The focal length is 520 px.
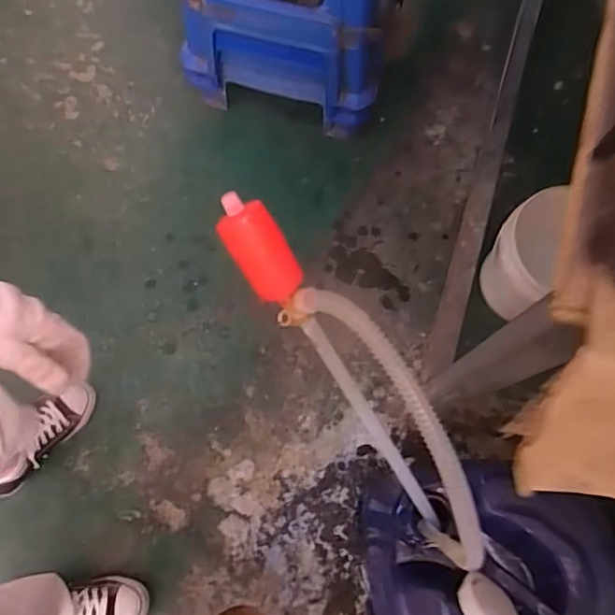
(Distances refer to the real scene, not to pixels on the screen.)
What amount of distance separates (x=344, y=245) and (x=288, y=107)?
1.205 ft

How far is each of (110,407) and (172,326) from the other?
19.4 centimetres

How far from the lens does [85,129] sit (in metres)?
1.200

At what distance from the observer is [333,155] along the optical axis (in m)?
1.195

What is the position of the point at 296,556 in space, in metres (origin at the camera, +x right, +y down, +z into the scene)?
(-0.020, 0.453, 0.953)

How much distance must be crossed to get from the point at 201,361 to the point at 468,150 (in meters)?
0.758

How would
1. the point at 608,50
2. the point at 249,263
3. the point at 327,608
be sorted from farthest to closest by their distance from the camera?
the point at 327,608 → the point at 249,263 → the point at 608,50

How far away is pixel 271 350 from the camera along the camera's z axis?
1.046 metres

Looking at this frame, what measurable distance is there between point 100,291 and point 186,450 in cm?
37.1

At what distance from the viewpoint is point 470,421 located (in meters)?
0.874

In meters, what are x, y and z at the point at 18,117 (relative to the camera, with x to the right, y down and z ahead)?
(-0.674, -0.443, 1.221)

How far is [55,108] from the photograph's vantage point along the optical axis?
1225 mm

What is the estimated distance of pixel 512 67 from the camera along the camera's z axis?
1127mm

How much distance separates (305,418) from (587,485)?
0.716m

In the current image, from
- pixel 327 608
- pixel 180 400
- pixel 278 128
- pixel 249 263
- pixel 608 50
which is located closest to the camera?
pixel 608 50

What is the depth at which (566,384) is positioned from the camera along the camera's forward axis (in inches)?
10.85

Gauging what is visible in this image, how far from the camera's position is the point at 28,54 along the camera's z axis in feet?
4.158

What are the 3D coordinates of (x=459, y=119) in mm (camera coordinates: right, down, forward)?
(361, -447, 1244)

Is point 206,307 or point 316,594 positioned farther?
point 206,307

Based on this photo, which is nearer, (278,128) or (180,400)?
(180,400)

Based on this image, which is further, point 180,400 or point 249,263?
point 180,400

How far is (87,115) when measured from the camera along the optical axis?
1218mm

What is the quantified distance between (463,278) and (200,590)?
2.406 ft
